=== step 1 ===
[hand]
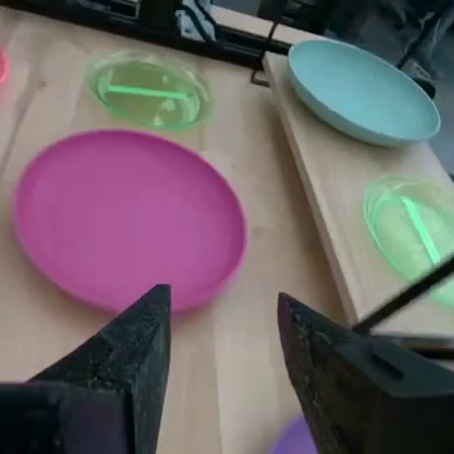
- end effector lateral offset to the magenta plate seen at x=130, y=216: left: 54 mm
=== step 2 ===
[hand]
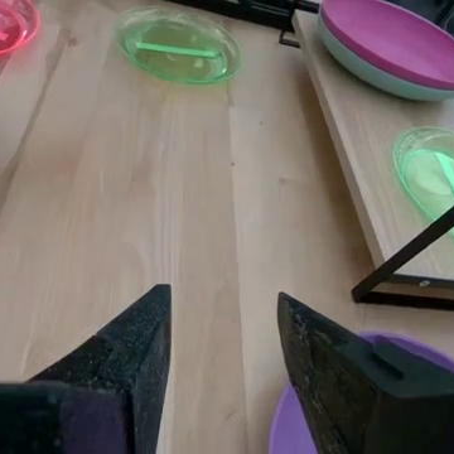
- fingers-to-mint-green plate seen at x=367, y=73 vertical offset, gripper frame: up: 60 mm
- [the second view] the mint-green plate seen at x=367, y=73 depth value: 421 mm
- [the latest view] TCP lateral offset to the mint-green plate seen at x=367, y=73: right: 184 mm
